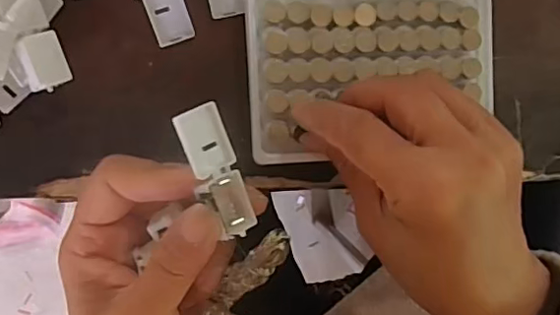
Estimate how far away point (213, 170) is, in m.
0.231
